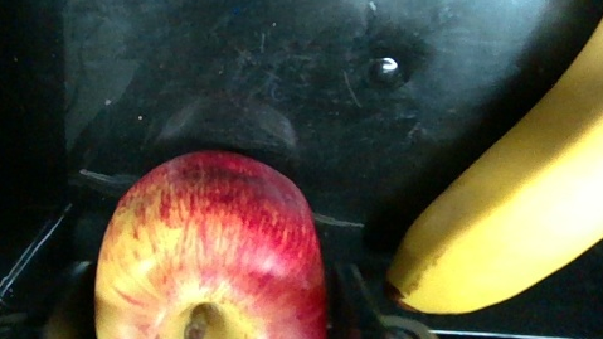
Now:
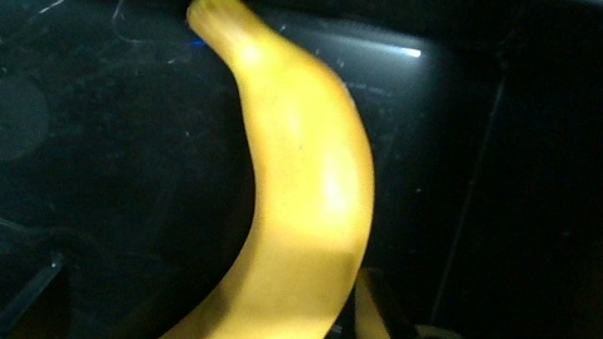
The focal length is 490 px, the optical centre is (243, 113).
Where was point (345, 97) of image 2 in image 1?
out of view
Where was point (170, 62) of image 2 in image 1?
out of view
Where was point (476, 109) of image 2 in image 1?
out of view
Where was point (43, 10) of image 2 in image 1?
out of view
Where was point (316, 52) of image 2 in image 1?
out of view
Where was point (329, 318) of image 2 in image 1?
out of view
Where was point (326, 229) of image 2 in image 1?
out of view
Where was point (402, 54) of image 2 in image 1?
out of view
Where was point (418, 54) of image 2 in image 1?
out of view
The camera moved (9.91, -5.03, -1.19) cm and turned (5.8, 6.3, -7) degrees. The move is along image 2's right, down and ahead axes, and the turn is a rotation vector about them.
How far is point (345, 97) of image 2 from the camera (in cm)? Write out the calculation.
Match in image 1: out of view, so can't triangulate
Estimated depth ≈ 15.0 cm
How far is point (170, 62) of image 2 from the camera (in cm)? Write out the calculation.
Match in image 1: out of view, so can't triangulate
Estimated depth ≈ 17.2 cm
